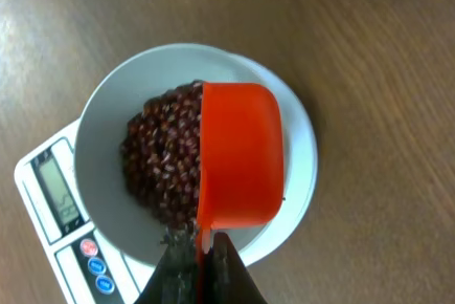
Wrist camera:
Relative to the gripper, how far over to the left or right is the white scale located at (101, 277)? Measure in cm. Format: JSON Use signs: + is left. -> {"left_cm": 7.8}
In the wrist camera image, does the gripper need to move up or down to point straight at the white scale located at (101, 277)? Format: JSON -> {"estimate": "down"}
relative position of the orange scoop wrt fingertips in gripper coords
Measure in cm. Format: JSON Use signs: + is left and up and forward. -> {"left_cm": -0.9, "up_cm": 0.7, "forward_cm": 1.3}
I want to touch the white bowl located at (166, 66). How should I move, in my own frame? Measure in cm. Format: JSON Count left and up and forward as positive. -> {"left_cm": 2.5, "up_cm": 1.7, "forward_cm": 12.9}
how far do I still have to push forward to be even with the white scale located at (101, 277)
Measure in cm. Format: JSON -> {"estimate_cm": 10.7}
